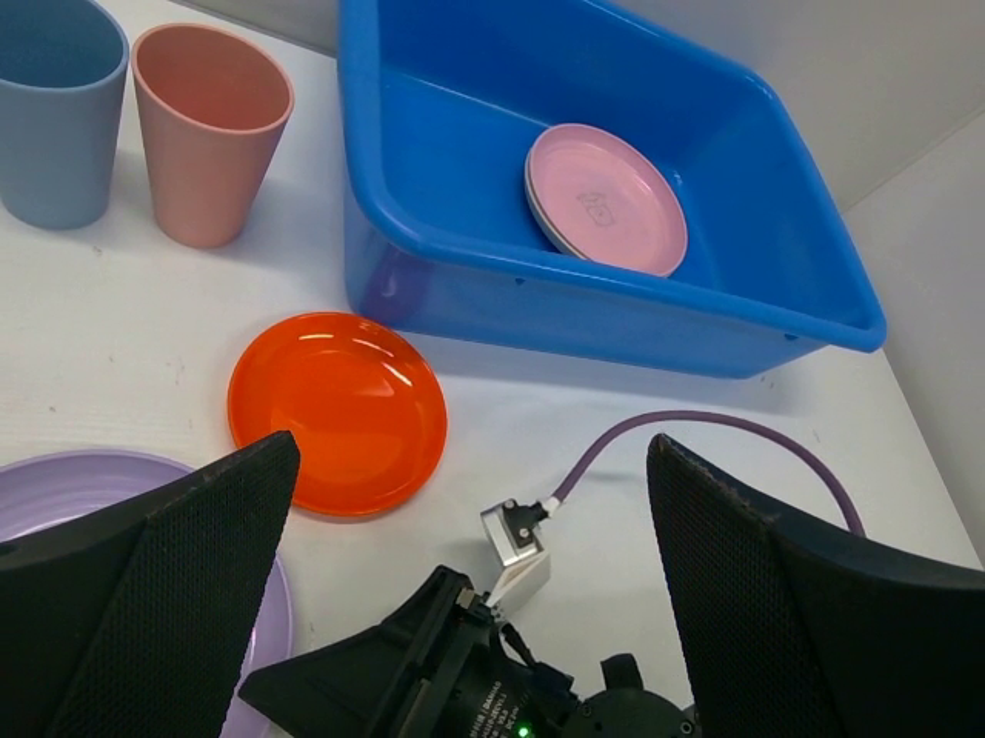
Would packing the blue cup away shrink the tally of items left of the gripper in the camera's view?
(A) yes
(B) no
(A) yes
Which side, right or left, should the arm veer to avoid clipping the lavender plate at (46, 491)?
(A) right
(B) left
(A) right
